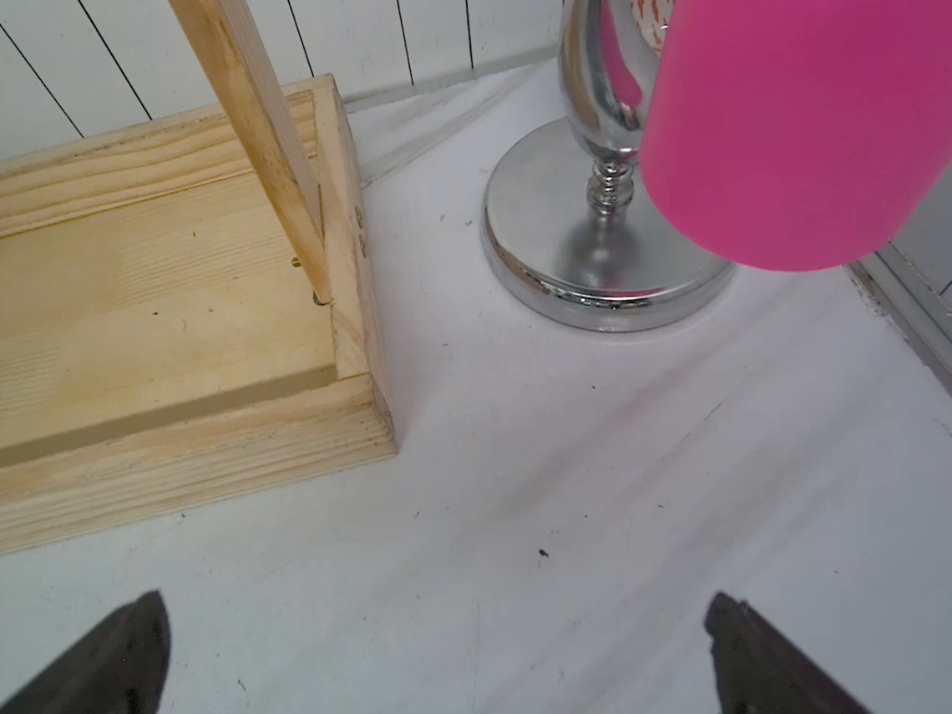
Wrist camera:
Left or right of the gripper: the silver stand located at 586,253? For the silver stand located at 586,253, it's right.
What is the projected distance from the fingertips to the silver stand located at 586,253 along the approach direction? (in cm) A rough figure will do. Around 22 centimeters forward.
